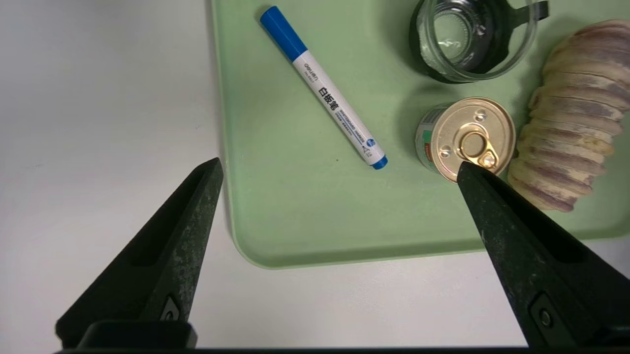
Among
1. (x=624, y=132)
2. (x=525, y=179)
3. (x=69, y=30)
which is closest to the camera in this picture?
(x=69, y=30)

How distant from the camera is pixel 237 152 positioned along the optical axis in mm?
254

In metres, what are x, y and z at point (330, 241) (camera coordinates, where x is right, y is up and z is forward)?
(0.014, -0.054, 0.276)

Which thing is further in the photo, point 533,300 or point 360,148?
point 360,148

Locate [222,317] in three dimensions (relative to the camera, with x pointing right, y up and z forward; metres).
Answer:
(-0.081, -0.122, 0.279)

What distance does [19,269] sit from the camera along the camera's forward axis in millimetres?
254

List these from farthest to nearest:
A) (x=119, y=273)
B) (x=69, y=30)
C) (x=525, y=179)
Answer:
1. (x=525, y=179)
2. (x=69, y=30)
3. (x=119, y=273)

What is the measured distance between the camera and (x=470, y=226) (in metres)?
0.287

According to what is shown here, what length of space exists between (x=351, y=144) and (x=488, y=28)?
5.36 inches

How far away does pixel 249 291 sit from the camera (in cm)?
27.8

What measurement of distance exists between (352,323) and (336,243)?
0.082 metres

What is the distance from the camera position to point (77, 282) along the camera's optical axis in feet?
0.855

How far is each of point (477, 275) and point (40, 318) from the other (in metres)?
0.385

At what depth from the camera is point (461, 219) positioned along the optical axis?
285mm

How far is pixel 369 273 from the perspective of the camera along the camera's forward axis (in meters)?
0.287

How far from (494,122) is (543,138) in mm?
50

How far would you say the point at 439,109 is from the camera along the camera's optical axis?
0.246m

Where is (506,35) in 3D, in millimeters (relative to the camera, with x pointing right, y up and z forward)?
(140, 104, 229)

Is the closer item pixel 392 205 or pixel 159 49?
pixel 159 49

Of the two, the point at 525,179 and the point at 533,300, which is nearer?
the point at 533,300

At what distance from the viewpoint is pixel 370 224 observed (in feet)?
0.908

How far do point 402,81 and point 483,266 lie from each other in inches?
7.44

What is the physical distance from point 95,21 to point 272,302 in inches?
10.28
